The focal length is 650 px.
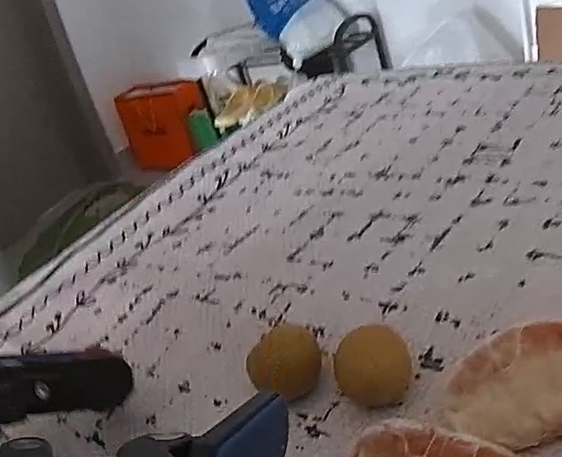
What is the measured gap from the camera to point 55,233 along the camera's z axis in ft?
8.13

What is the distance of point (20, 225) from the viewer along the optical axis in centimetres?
253.0

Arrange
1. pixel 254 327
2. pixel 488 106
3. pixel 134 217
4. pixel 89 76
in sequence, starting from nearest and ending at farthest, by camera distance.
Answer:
pixel 254 327, pixel 488 106, pixel 134 217, pixel 89 76

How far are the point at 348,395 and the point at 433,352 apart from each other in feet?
0.11

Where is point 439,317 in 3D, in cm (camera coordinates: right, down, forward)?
(5.7, 3.2, 22.7)

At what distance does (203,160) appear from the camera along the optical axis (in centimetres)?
45.6

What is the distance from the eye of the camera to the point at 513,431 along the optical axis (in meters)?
0.17

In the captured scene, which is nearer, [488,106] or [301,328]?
[301,328]

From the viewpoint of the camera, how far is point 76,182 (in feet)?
8.99

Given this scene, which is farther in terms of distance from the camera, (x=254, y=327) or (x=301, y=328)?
(x=254, y=327)

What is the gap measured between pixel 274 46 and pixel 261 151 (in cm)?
157.0

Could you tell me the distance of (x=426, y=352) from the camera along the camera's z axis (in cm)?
21.8

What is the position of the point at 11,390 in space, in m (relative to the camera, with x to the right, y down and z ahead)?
(-0.079, 0.044, 0.170)

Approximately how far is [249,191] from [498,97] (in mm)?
167

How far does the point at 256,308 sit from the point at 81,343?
0.10 meters

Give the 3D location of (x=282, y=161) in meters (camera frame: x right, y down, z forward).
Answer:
(0.001, -0.042, 0.411)

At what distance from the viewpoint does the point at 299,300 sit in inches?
10.42

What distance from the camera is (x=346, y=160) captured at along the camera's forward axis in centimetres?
37.9

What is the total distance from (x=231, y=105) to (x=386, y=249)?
1.93m

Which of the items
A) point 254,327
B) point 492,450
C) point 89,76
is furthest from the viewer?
point 89,76

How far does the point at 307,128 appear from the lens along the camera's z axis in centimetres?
44.5

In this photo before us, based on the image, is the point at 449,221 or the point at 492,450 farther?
the point at 449,221

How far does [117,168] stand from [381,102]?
2428 millimetres
